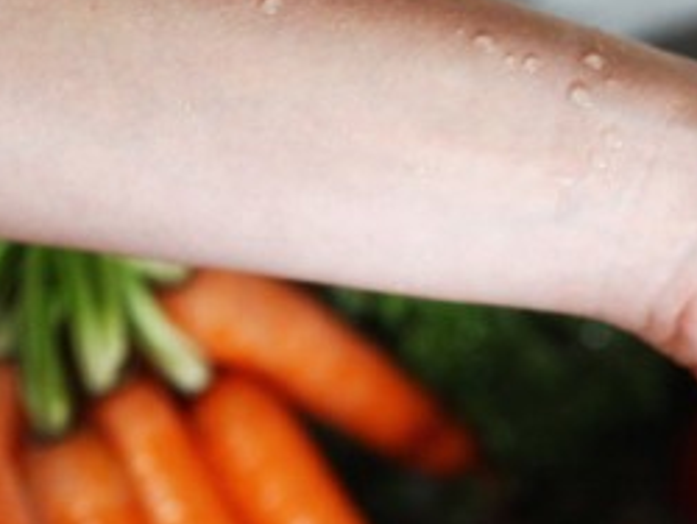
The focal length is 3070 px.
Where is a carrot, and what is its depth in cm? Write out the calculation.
Location: (316, 363)
Endpoints: (182, 282), (472, 461)
Apparent size = sqrt((472 - 182)**2 + (461 - 282)**2) = 341 px
Physical size ~ 9.5 cm
Distance from the camera = focal length * physical size / apparent size = 3070 * 9.5 / 341 = 85.5 cm
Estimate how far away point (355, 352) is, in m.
0.860
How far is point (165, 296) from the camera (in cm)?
84.0
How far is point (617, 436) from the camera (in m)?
0.882
